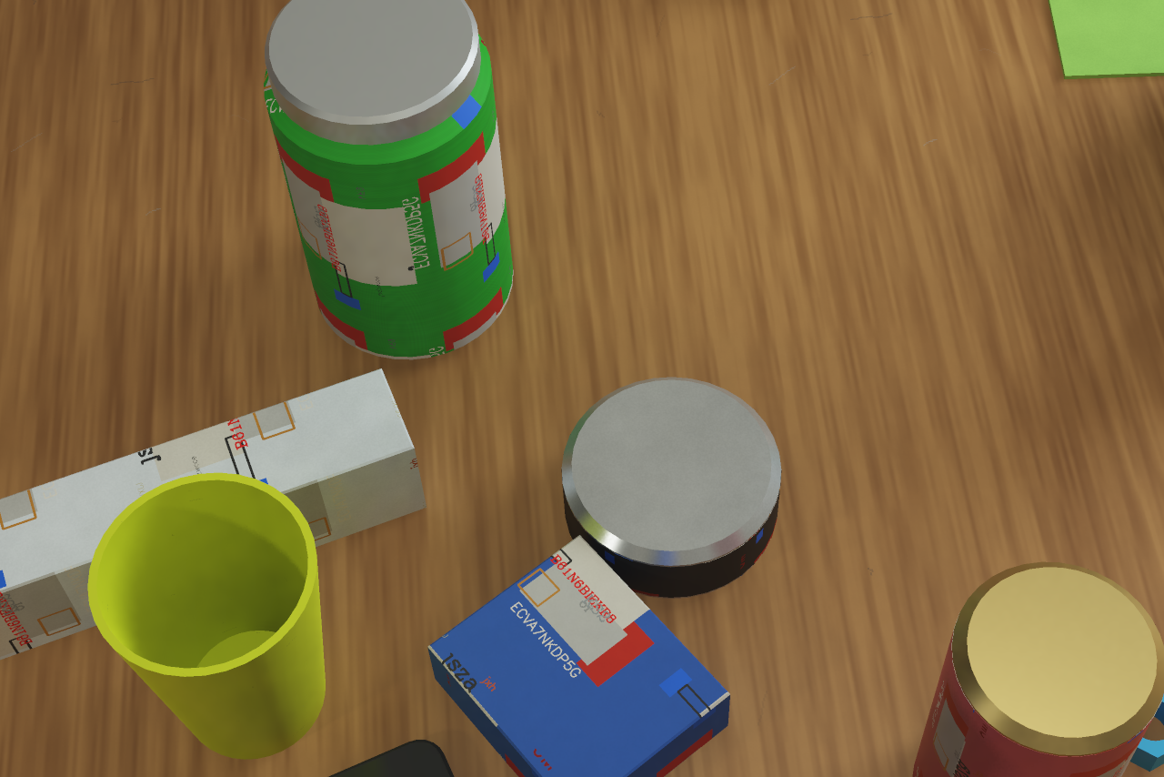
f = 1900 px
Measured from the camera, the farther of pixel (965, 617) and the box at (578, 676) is the box at (578, 676).
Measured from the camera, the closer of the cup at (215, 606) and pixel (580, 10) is the cup at (215, 606).
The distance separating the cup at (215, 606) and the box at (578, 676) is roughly 5.6 inches.
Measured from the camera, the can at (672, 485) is 28.5 inches away.
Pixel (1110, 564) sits 29.1 inches from the camera.
